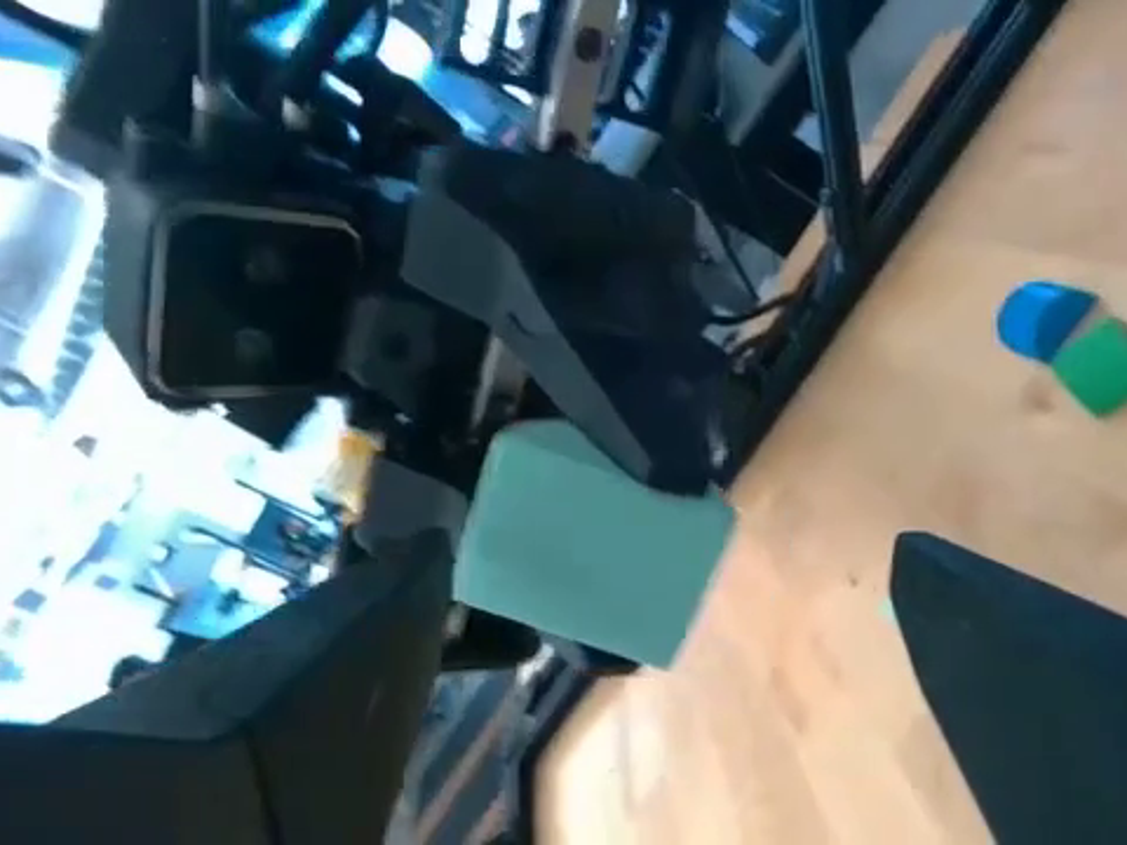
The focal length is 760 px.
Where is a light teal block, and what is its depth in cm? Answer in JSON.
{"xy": [592, 550], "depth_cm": 11.2}
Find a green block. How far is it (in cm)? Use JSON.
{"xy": [1104, 364], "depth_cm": 31.0}
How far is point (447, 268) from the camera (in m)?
0.15
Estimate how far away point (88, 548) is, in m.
3.72
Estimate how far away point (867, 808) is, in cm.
32.9
